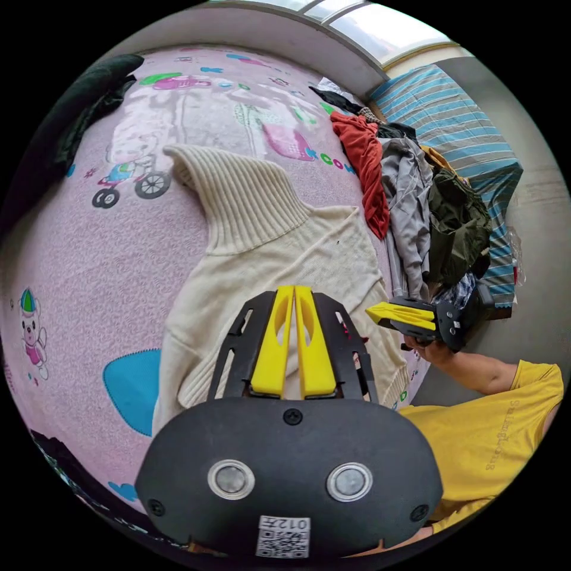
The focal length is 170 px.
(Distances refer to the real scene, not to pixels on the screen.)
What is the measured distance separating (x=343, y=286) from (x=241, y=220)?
253 mm

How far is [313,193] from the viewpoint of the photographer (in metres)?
0.377

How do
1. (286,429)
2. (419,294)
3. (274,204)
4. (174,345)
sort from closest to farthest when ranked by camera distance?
1. (286,429)
2. (174,345)
3. (274,204)
4. (419,294)

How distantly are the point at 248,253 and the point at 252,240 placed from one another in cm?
2.2

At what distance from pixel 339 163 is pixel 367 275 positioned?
0.410 metres

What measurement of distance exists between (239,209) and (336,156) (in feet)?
1.597

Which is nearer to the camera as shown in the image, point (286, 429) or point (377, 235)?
point (286, 429)

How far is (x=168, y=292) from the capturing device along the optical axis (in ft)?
0.693

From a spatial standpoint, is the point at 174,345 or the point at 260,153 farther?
the point at 260,153

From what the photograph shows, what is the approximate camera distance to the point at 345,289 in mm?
366

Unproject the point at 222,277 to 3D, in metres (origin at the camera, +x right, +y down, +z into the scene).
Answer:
(-0.098, -0.020, 0.238)

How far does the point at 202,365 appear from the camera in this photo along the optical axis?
20.6cm

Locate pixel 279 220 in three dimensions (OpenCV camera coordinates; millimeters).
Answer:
(-15, -126, 288)

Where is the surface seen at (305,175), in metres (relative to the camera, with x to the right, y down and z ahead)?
(0.045, -0.300, 0.374)

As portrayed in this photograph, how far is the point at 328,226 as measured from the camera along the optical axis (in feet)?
1.227

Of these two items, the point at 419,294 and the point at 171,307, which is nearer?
the point at 171,307

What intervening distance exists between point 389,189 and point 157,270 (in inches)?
29.42

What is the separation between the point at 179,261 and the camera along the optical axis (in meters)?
0.222

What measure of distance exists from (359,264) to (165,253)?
0.418 metres

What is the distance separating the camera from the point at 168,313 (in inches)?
8.19

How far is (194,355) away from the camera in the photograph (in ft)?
0.653

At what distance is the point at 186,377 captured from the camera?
7.41 inches

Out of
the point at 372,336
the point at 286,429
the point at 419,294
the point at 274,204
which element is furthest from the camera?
the point at 419,294
